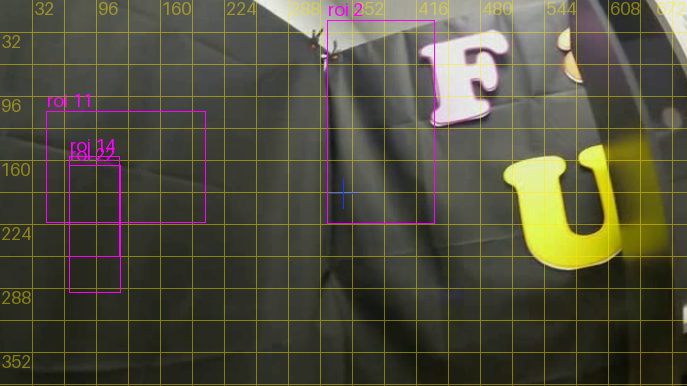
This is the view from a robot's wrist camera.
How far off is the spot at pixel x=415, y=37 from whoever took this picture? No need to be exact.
54 in
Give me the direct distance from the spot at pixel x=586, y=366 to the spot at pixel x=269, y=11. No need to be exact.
71 in
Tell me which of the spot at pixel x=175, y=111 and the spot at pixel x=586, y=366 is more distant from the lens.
The spot at pixel x=175, y=111
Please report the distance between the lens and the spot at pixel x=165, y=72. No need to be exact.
41 in
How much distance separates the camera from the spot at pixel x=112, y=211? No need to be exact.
33 in
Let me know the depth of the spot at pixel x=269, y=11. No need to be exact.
59 in
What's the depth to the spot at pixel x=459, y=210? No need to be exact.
42 in
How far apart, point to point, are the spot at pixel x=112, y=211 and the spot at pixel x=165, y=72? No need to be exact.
19 in
